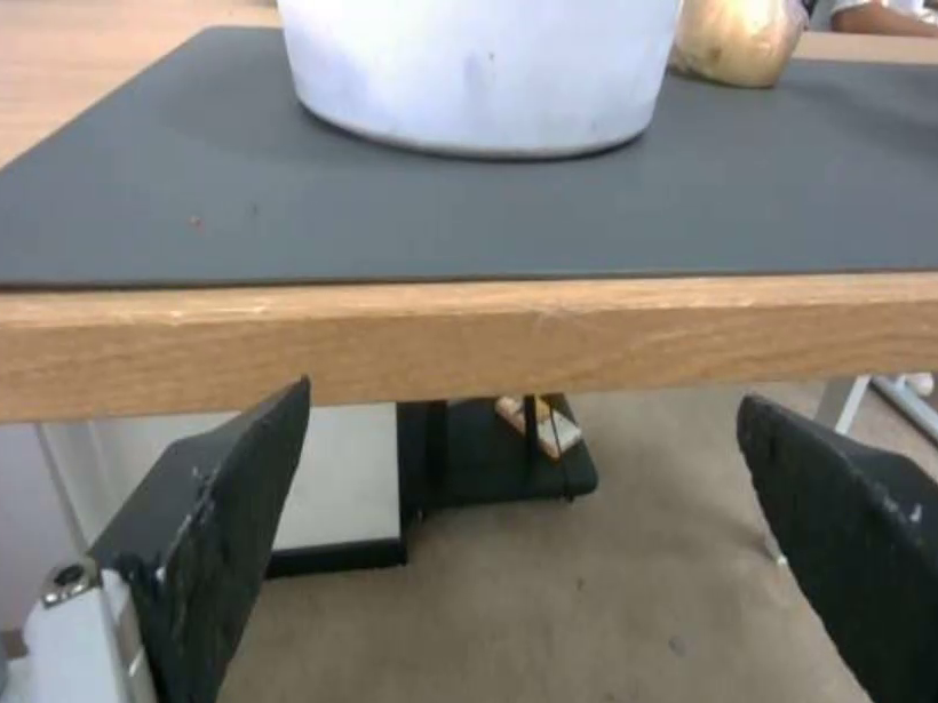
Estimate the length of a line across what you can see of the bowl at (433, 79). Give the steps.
Physical span ≈ 18.4 cm
Edges: (292, 79), (662, 79)
Apparent span = 662 - 292 = 370 px
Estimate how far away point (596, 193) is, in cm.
23.1
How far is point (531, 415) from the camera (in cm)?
128.3
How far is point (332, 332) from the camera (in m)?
0.149
